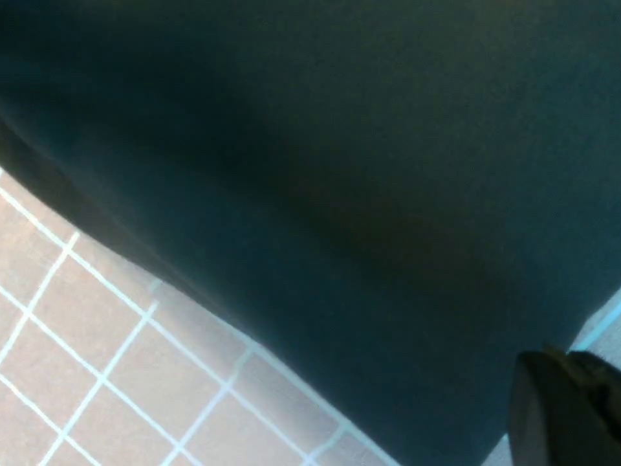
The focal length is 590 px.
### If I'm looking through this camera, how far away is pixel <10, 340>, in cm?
approx. 28.8 centimeters

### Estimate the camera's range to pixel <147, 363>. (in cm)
approx. 26.7 centimeters

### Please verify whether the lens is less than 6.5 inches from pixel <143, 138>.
no

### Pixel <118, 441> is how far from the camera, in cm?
approx. 27.9 centimeters

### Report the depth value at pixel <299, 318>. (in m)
approx. 0.234 meters

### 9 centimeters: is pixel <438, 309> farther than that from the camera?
yes

